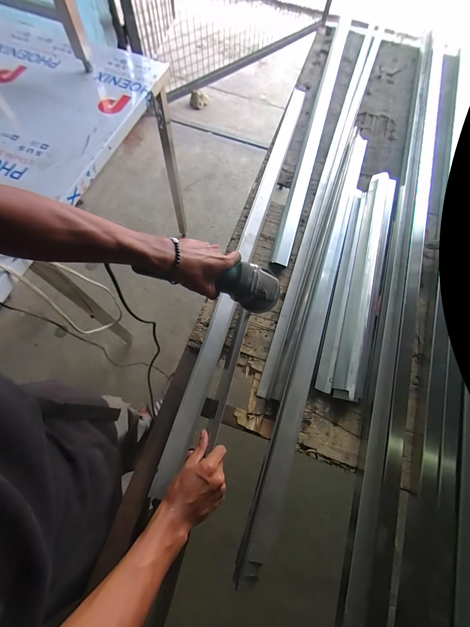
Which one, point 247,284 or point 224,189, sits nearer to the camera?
point 247,284

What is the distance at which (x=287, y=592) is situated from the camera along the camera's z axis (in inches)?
40.29

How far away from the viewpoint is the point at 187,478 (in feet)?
1.309

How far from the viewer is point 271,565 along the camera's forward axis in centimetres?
110.9

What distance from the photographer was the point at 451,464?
0.475 meters

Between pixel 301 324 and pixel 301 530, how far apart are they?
42.97 inches

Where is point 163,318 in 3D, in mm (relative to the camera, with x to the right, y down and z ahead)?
(-386, 27, 1398)

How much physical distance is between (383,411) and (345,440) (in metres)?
0.099

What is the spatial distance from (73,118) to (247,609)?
191.2cm

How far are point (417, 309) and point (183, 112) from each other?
7.327ft

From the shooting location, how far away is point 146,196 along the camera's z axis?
1.749 meters

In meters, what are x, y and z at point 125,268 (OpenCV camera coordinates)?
(-0.590, -0.243, 1.403)

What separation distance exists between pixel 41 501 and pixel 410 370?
661 mm

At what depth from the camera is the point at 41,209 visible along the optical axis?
310 millimetres

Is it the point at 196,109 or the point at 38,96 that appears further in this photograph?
the point at 196,109

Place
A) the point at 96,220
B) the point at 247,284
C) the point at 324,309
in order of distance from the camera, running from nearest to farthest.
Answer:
the point at 96,220 → the point at 247,284 → the point at 324,309

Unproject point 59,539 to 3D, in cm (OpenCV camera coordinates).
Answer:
(-21.6, 27.8, 32.0)

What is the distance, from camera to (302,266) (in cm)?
63.4

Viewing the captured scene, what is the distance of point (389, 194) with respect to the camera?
713 mm

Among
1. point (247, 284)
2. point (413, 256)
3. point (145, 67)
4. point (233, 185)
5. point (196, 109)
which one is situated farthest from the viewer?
point (196, 109)

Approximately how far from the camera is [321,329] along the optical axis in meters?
0.567

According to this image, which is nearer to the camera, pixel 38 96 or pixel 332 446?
pixel 332 446

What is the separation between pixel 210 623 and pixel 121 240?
143.5cm
